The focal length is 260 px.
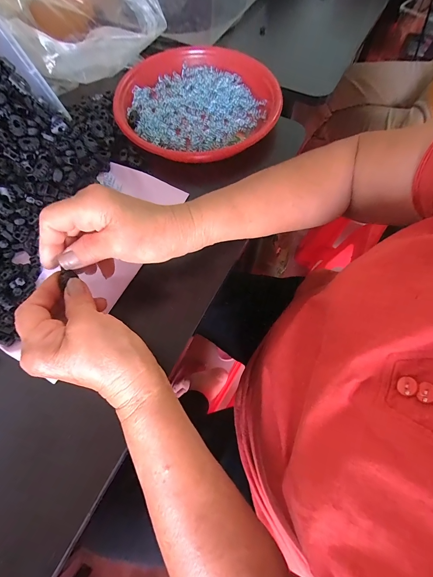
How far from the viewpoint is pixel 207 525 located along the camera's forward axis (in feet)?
0.637

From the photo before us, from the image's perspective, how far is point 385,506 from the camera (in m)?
0.150

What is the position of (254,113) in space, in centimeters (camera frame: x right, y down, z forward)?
(5.7, -26.4, 39.8)

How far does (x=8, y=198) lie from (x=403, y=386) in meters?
0.431

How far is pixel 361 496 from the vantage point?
0.162 metres

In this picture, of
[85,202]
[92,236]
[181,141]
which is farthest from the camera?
[181,141]

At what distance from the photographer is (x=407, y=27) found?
82.0 centimetres

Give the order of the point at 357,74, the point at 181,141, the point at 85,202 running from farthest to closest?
the point at 357,74 > the point at 181,141 > the point at 85,202

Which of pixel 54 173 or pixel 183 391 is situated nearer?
pixel 54 173

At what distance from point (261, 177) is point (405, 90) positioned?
69.6cm

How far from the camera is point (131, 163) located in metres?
0.360

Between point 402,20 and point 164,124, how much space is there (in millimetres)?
984

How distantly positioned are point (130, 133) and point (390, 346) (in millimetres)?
390

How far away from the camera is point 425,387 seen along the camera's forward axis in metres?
0.166

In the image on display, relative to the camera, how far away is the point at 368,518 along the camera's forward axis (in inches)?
6.08

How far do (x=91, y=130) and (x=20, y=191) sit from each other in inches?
4.85

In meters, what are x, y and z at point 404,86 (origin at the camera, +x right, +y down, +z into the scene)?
(0.475, -0.512, 0.668)

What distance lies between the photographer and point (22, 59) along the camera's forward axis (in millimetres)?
300

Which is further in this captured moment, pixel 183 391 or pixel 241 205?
pixel 183 391

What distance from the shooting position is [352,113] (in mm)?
704

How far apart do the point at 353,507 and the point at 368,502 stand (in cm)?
1.1

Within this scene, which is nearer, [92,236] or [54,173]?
[92,236]

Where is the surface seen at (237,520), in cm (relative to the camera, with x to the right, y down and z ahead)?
(1.6, 18.2, 20.8)
